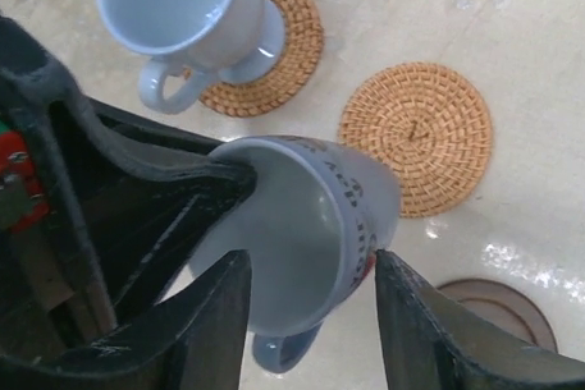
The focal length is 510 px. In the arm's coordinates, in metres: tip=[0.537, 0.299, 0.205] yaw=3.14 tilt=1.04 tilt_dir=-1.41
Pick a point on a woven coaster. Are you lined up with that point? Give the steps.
Woven coaster: pixel (417, 117)
Spot straight below the gripper: (388, 266)
Offset right in the image ~ 0.022 m
Offset up in the image ~ 0.094 m
Image right, in the arm's axes = (cos(yaw), sin(yaw)) = (cos(3.14), sin(3.14)) = (-1.000, 0.002)
Image up, in the arm's axes = (-sin(yaw), cos(yaw)) = (-0.002, -1.000)
Move = offset right * image right + offset up * image up = 0.022 * (-1.000, 0.002) + 0.094 * (-0.002, -1.000) = (-0.022, -0.094) m
New position = tip + move = (0.537, 0.299) + (-0.022, -0.094) = (0.515, 0.205) m
Length of the move = sqrt((-0.022)**2 + (-0.094)**2) = 0.097 m
Lined up (within 0.02 m)? 0.097 >= 0.02, so no
